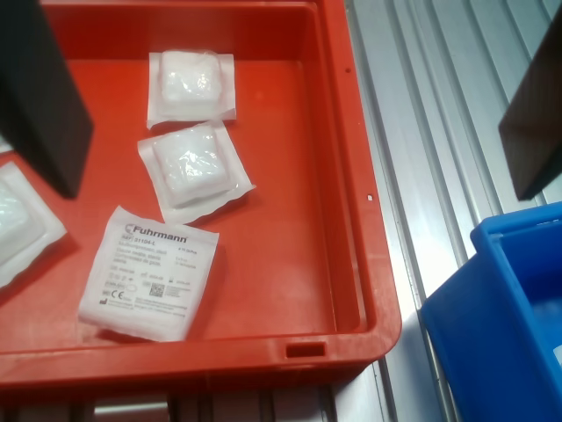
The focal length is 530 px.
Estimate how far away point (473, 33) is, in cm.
52.0
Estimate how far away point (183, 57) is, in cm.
43.7
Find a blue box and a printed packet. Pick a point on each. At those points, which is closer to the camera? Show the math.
Blue box: pixel (509, 299), depth ≈ 27.3 cm
Printed packet: pixel (151, 271), depth ≈ 35.0 cm
Depths: 27.3 < 35.0
Answer: blue box
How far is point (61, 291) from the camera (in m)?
0.37
